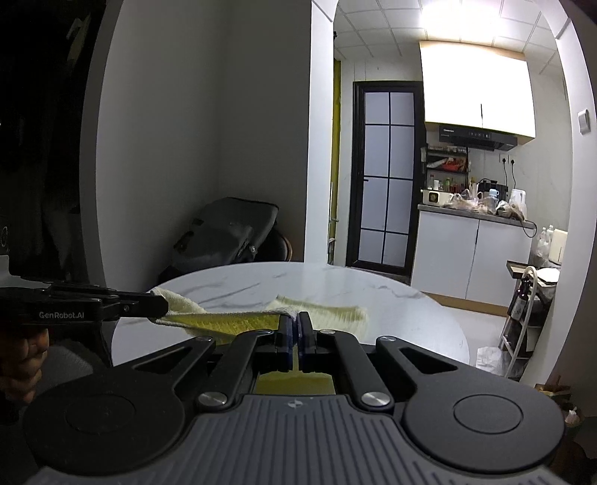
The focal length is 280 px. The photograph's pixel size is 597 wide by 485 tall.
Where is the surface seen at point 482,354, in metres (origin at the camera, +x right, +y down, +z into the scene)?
(1.011, 0.547, 1.172)

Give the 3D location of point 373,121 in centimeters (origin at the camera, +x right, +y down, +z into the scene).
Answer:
(77.5, -130.1, 244.4)

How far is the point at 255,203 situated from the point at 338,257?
194.5 cm

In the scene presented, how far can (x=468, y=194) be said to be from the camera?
1.91 metres

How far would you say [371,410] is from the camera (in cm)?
5.2

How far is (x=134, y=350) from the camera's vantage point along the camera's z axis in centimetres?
31.0

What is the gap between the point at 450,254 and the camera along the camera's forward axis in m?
1.90

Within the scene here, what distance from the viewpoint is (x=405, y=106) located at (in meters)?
2.25

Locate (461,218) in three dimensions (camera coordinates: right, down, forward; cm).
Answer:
(123.8, -26.2, 179.1)

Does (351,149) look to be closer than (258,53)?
No

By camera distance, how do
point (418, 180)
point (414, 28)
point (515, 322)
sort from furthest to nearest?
point (418, 180) → point (414, 28) → point (515, 322)

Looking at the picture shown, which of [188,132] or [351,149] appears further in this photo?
[351,149]

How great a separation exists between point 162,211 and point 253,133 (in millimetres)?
504

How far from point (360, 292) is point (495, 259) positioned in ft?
5.93

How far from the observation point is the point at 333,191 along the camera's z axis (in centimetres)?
269.9

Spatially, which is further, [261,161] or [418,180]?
[418,180]

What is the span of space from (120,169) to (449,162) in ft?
7.91

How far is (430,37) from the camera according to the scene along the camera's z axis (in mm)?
1572

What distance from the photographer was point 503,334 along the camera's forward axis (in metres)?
1.15

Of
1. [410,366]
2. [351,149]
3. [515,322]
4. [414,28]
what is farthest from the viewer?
[351,149]

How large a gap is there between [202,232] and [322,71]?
86.0cm

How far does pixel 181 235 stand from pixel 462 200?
1929 millimetres

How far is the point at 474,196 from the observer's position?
187.5 cm
